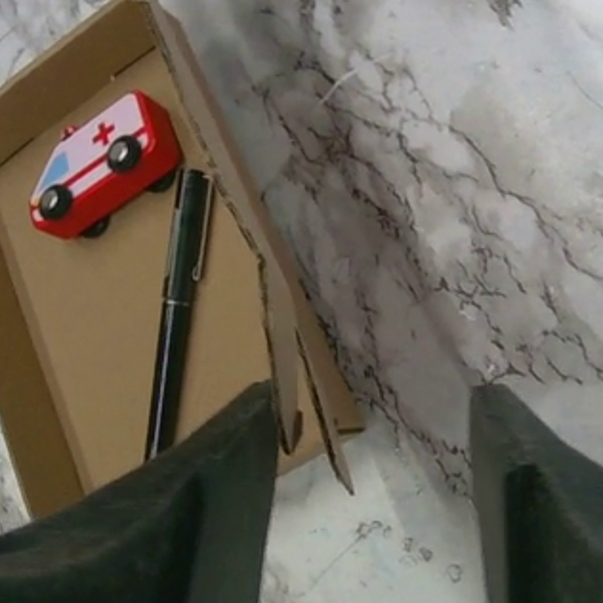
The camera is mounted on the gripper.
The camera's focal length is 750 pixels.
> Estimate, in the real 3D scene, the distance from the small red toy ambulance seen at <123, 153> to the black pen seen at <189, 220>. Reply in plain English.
Straight line: 1.5in.
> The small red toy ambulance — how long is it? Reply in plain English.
2.8in, roughly.
